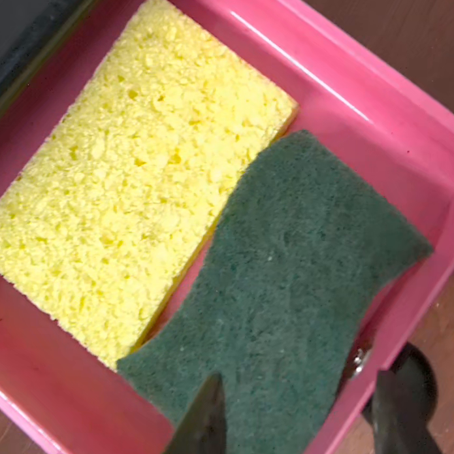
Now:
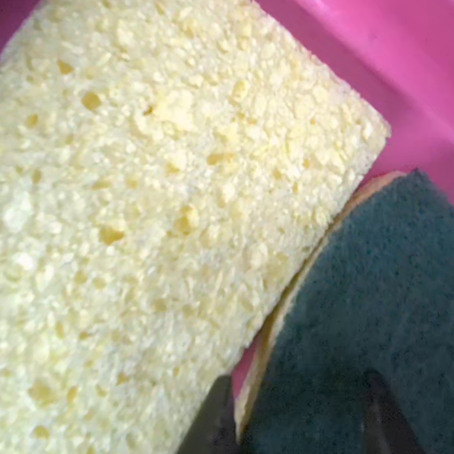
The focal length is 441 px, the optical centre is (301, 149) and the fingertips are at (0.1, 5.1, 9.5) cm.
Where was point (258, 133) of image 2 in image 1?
[216, 108]
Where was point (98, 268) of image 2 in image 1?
[133, 178]
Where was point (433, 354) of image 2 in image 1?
[311, 237]
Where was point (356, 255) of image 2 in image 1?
[261, 176]
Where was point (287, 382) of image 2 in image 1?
[219, 245]
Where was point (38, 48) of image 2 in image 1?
[109, 70]
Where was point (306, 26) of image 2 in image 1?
[251, 49]
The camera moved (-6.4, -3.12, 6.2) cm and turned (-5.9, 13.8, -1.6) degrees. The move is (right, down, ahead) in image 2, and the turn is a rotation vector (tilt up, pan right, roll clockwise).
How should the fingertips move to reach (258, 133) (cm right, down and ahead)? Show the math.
In image 1: (216, 108)
Lens distortion: small
Corrected for the turn = (216, 108) rotated by (5.9, -13.8, 1.6) degrees = (98, 52)
Shift in x = 98 − 258 = -160 px
Pixels from centre = 98 − 301 = -203 px
Depth = (focal length × move right − pixels from centre × move ahead) ÷ shift = (441 × (-6.4) − (-203) × 6.2) ÷ (-160) = (-2822.4 − (-1258.6)) ÷ (-160) = -1563.8 ÷ (-160) = 9.8 cm
Right of the camera = (x − centre x) × depth ÷ focal length = (258 − 301) × 9.8 ÷ 441 = -1.0 cm
Down from the camera = (y − centre y) × depth ÷ focal length = (133 − 149) × 9.8 ÷ 441 = -0.4 cm
From the fingertips = (right, down, depth) − fingertips = (-1.0, -0.4, 9.8) − (0.1, 5.1, 9.5) = (-1.1, -5.5, 0.3) cm
Would closing now pinch that exact spot? no
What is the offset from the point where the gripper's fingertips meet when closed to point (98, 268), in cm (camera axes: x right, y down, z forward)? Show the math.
In image 1: (133, 178)
Lens distortion: small
Corrected for the turn = (133, 178) rotated by (5.9, -13.8, 1.6) degrees = (-4, 126)
Shift in y = 126 − 268 = -142 px
Pixels from centre = 126 − 149 = -23 px
Depth = (focal length × move down − pixels from centre × move ahead) ÷ shift = (441 × (-3.12) − (-23) × 6.2) ÷ (-142) = (-1375.92 − (-142.6)) ÷ (-142) = -1233.32 ÷ (-142) = 8.7 cm
Right of the camera ≈ -4.0 cm
Down from the camera ≈ 2.2 cm
From the fingertips = (right, down, depth) − fingertips = (-4.0, 2.2, 8.7) − (0.1, 5.1, 9.5) = (-4.1, -2.9, -0.8) cm
Would closing now pinch that exact spot? no
